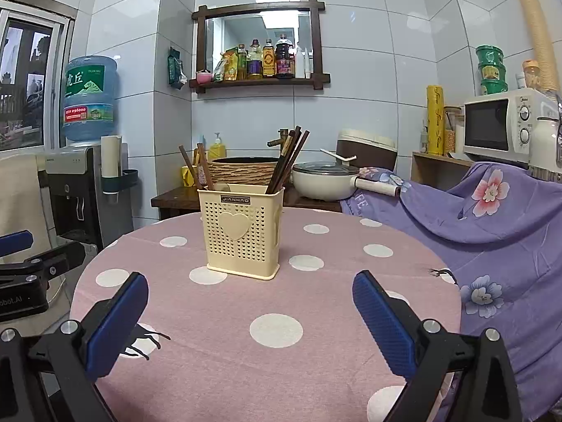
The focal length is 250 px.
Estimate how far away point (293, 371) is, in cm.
23.3
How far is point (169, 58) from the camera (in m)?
1.096
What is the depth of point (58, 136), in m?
1.009
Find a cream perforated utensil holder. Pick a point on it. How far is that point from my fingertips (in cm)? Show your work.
Where the fingertips would meet: pixel (251, 268), depth ≈ 12.9 cm
Cream perforated utensil holder: pixel (239, 218), depth ≈ 42.6 cm
Forward = object depth − fingertip depth = 42.6 − 12.9 = 29.7 cm
Right of the fingertips ≈ -1.7 cm
Down from the fingertips ≈ -0.4 cm
Total distance = √(forward² + right² + down²) = √(29.7² + (-1.7)² + (-0.4)²) = 29.8 cm
